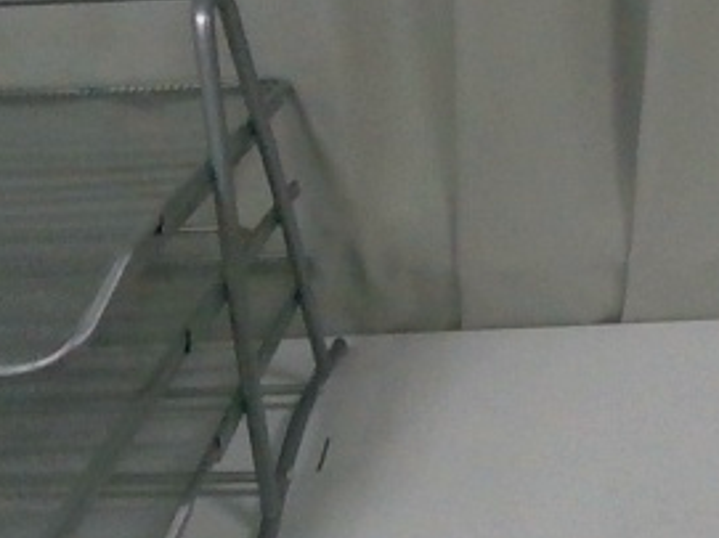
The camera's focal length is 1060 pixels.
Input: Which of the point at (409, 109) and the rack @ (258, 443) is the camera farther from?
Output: the point at (409, 109)
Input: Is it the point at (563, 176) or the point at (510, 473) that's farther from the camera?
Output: the point at (563, 176)
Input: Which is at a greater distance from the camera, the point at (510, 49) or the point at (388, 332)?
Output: the point at (388, 332)
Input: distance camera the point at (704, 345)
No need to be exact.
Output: 747 mm
